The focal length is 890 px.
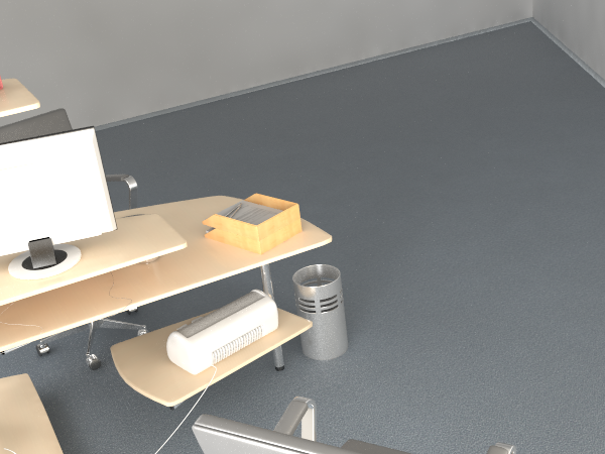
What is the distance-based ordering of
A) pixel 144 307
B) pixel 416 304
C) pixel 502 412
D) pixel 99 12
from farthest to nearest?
pixel 99 12
pixel 144 307
pixel 416 304
pixel 502 412

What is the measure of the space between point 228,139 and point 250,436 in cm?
520

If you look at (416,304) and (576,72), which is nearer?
(416,304)

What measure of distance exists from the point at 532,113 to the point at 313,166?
5.67 feet

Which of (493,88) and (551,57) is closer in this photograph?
(493,88)

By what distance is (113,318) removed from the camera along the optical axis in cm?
448

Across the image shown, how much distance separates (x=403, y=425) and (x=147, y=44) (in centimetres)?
492

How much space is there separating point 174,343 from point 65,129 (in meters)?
1.36

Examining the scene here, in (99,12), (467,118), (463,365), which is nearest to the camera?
(463,365)

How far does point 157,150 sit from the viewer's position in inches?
268

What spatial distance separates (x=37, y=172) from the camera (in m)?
2.92

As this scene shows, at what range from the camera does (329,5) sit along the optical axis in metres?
8.10

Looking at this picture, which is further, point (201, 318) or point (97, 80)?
point (97, 80)

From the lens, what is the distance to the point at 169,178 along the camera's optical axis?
623 centimetres

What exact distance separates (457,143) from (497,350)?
2613mm

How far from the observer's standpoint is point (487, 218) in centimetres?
504

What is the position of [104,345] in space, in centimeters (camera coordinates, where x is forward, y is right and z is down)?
(425, -95, 57)

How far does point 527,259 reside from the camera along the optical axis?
4540mm

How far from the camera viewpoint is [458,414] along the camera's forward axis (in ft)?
11.3

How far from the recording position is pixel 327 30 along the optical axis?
817cm

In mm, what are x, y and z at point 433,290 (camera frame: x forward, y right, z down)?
(4369, 638, 309)

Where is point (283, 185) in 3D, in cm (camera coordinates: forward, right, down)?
(586, -12, -27)

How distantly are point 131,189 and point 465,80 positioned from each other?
4.24 metres
